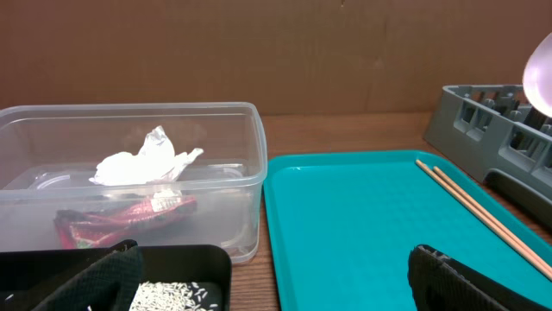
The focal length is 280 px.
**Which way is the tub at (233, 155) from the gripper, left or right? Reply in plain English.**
The tub lies to the gripper's left.

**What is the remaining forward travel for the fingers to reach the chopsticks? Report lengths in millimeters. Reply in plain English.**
Along where the gripper points, the separation between its tips and the chopsticks is 219mm.

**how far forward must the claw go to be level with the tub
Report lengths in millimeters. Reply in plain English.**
In the pointing direction, the distance still to close between the jaws and the tub is 311mm.

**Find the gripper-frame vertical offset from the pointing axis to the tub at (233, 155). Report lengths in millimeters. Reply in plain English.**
In gripper coordinates, the vertical correction needed to align with the tub at (233, 155) is 114mm down.

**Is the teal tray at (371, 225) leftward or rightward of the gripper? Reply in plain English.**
The side of the gripper that the teal tray is on is the right.

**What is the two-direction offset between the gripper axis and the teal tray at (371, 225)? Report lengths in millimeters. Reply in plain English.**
Aligning the claw with the teal tray at (371, 225) in the gripper's frame takes 116mm to the right and 155mm down.

